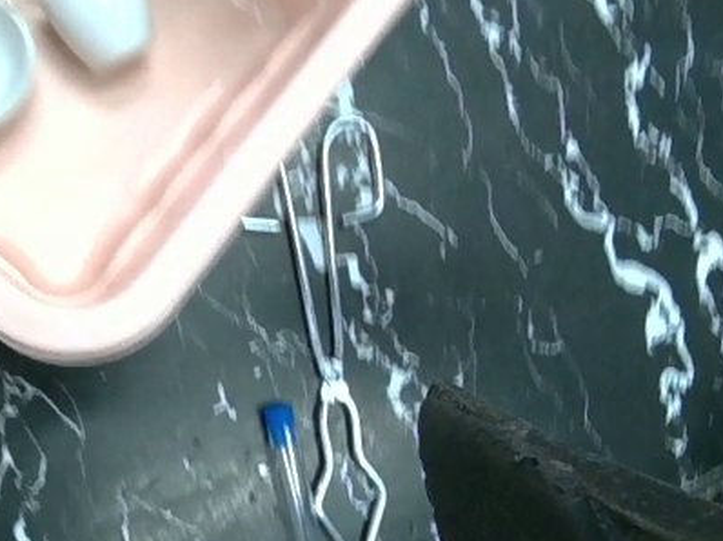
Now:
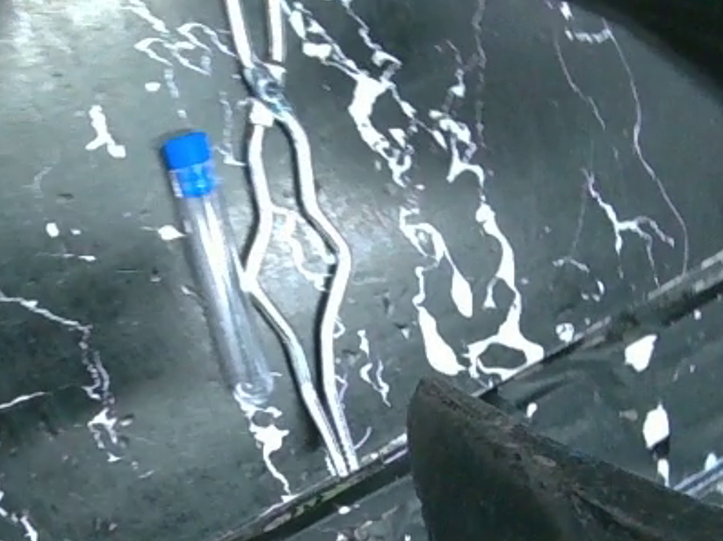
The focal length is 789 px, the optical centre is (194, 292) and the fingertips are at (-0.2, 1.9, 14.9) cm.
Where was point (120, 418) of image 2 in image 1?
out of view
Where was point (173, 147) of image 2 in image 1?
[269, 412]
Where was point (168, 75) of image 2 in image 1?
[267, 365]
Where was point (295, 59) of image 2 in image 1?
[350, 357]
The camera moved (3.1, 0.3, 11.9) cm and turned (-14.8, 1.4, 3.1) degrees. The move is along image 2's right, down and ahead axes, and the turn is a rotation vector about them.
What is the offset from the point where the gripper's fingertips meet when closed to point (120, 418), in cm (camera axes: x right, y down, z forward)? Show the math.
In image 1: out of view, so can't triangulate
Depth by eye ~ 24.2 cm
Right of the camera = (x - centre x) * depth / focal length = (120 - 194) * 24.2 / 789 = -2.3 cm
Down from the camera = (y - centre y) * depth / focal length = (418 - 292) * 24.2 / 789 = 3.9 cm
Offset = (right, down, depth) - fingertips = (-2.3, 3.9, 24.2) - (-0.2, 1.9, 14.9) = (-2.1, 2.0, 9.3) cm
Between the fingers? no
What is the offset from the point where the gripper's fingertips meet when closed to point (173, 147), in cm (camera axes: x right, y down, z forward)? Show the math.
In image 1: (269, 412)
Lens distortion: small
Corrected for the turn = (269, 412) rotated by (14.8, -1.4, -3.1) degrees = (250, 203)
Disparity in x = 250 - 173 = 77 px
Pixels from centre = 250 - 194 = 56 px
Depth = (focal length * move right - pixels from centre * move ahead) / disparity = (789 * 3.1 - 56 * 11.9) / 77 = (2445.9 - 666.4) / 77 = 1779.5 / 77 = 23.1 cm
Right of the camera = (x - centre x) * depth / focal length = (173 - 194) * 23.1 / 789 = -0.6 cm
Down from the camera = (y - centre y) * depth / focal length = (147 - 292) * 23.1 / 789 = -4.2 cm
Offset = (right, down, depth) - fingertips = (-0.6, -4.2, 23.1) - (-0.2, 1.9, 14.9) = (-0.4, -6.1, 8.2) cm
Between the fingers? no
